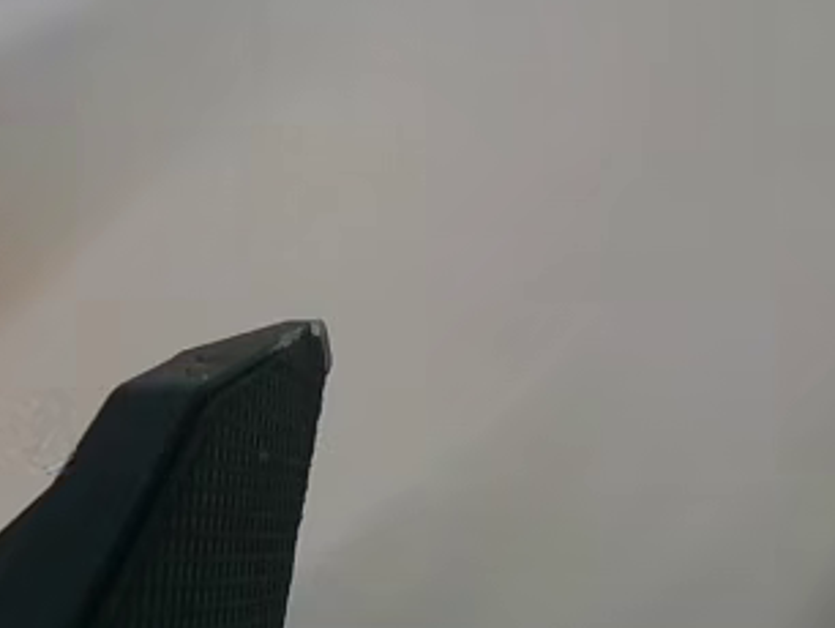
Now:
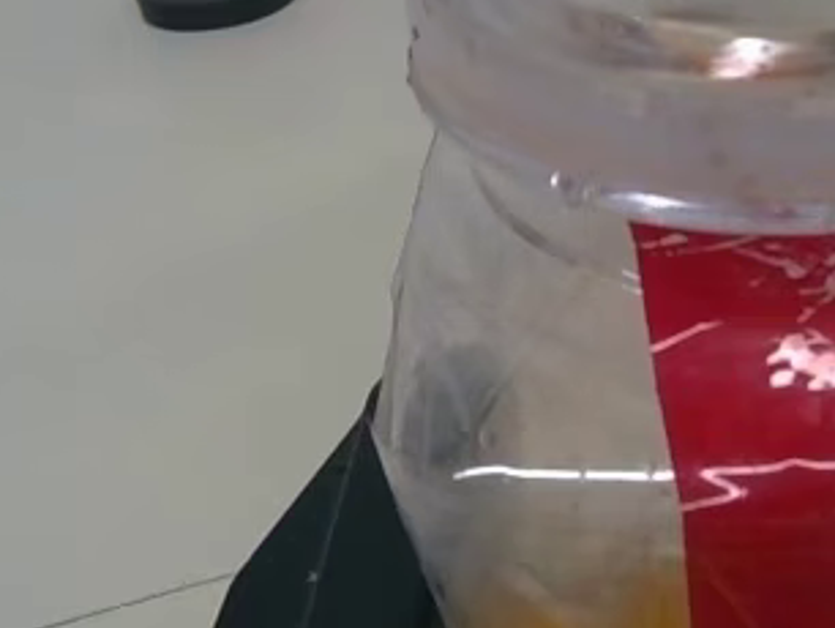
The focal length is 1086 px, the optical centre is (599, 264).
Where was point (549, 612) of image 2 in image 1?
out of view
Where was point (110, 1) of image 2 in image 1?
out of view
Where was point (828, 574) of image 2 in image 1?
out of view
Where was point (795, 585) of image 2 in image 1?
out of view
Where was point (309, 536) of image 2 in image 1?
on the gripper
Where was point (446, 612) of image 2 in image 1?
out of view
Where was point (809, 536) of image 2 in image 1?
out of view
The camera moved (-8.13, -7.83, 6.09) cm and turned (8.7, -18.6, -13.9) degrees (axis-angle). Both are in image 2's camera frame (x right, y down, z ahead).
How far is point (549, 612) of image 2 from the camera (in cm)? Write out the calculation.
In image 1: out of view, so can't triangulate
Estimated depth ≈ 6.2 cm
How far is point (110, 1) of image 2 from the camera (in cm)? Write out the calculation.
In image 1: out of view, so can't triangulate
Estimated depth ≈ 43.0 cm
